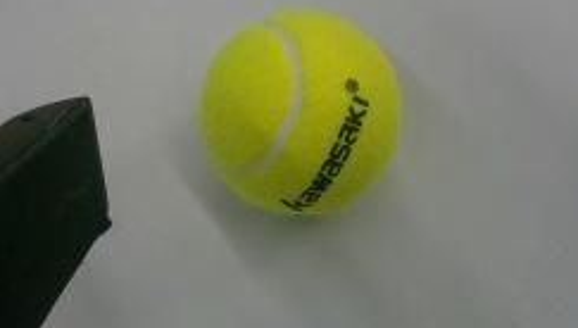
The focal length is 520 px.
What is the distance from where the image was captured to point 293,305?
7.13 inches

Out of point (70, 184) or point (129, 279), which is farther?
point (129, 279)

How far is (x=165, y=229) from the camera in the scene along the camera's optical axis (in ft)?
0.629

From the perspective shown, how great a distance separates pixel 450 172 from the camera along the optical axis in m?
0.198

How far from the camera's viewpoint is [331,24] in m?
0.151

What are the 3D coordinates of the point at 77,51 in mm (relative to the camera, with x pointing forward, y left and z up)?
(222, 90, 49)

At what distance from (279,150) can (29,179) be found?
0.256ft

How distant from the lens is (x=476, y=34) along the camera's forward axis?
0.725 feet

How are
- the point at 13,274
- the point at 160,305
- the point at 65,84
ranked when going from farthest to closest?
the point at 65,84
the point at 160,305
the point at 13,274

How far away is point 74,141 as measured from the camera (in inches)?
3.36

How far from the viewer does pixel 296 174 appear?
14.7 cm

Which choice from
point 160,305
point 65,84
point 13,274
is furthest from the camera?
point 65,84

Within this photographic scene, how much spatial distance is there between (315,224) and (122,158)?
78 mm

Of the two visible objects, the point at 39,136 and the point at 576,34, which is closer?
the point at 39,136

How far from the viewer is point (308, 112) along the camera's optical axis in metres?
0.140

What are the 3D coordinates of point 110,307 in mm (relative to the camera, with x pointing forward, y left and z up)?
(182, 60, -48)

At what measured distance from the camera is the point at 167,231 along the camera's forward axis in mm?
191

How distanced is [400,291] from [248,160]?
0.075 m

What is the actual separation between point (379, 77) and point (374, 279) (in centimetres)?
7.4

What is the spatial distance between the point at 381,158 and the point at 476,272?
0.062 m

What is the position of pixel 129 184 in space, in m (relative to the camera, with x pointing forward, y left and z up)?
(0.198, 0.060, -0.007)

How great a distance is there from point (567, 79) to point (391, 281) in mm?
116
